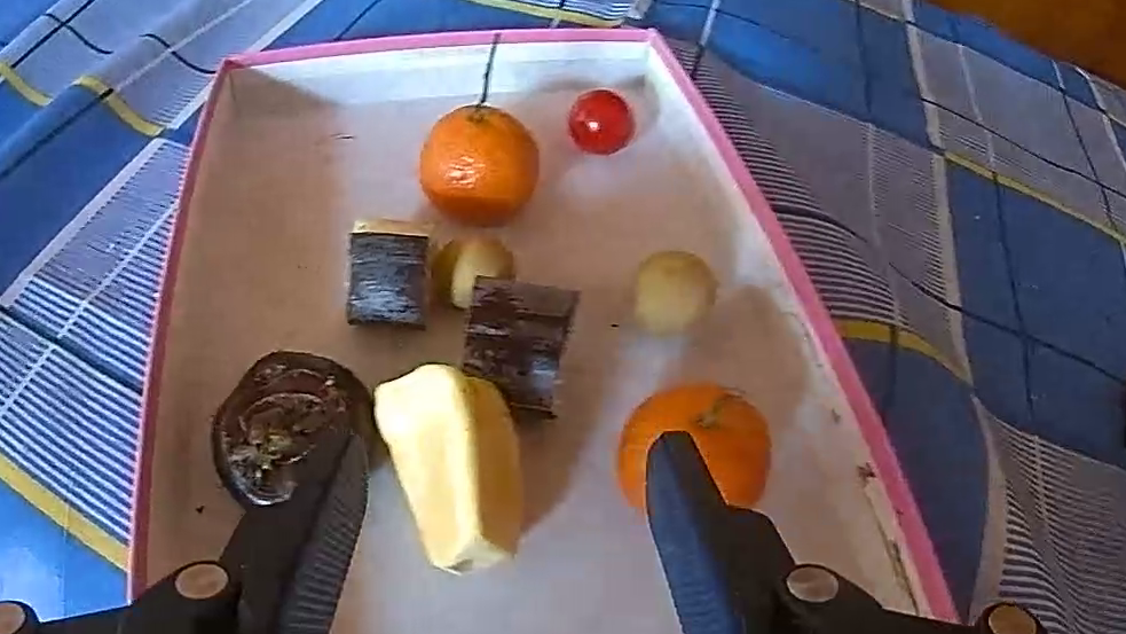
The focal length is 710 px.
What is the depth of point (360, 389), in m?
0.174
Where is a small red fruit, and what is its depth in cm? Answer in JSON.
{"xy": [600, 120], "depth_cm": 26.1}
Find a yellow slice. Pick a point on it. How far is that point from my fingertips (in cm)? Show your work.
Where the fingertips would meet: pixel (501, 443), depth: about 13.1 cm
Yellow slice: pixel (448, 425), depth: about 15.1 cm
Ahead = object depth - fingertip depth = 15.1 - 13.1 = 2.0 cm
Right of the fingertips: about -1.2 cm
Down from the fingertips: about 0.1 cm
Total distance = sqrt(ahead^2 + right^2 + down^2) = sqrt(2.0^2 + (-1.2)^2 + 0.1^2) = 2.3 cm
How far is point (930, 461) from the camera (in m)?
0.179
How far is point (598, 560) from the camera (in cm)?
16.8
